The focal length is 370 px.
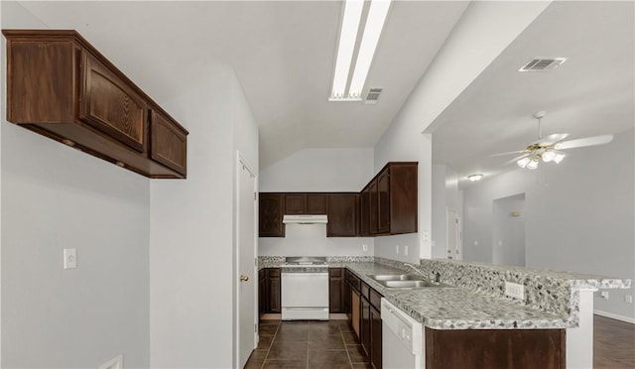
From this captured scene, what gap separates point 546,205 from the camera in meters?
7.97

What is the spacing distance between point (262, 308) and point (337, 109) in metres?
3.59

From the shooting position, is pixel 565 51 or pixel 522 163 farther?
pixel 522 163

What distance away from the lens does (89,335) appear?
2.49m

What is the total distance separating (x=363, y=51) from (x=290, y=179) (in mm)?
4537

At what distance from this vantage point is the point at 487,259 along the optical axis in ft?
36.3

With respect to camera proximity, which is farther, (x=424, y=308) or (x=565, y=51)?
(x=565, y=51)

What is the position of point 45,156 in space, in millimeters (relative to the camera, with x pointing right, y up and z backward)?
(-1534, 159, -2107)

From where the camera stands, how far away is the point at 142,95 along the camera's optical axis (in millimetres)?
2488

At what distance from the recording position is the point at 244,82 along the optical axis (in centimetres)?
371

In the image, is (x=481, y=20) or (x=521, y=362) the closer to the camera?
(x=521, y=362)

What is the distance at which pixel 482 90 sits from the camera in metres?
4.16

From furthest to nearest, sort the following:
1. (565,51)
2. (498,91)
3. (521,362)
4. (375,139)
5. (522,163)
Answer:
(375,139), (522,163), (498,91), (565,51), (521,362)

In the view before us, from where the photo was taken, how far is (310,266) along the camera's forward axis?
20.9ft

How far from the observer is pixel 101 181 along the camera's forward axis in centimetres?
266

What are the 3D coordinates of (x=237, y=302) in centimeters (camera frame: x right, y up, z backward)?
(-75, -110, -351)

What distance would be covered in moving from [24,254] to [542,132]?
20.9 feet

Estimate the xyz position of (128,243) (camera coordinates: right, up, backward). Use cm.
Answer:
(-149, -47, -296)

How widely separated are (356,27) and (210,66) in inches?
52.2

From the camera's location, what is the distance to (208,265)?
323 centimetres

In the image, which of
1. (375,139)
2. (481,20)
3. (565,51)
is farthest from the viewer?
(375,139)

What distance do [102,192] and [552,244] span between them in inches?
323

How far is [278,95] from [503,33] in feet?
8.40
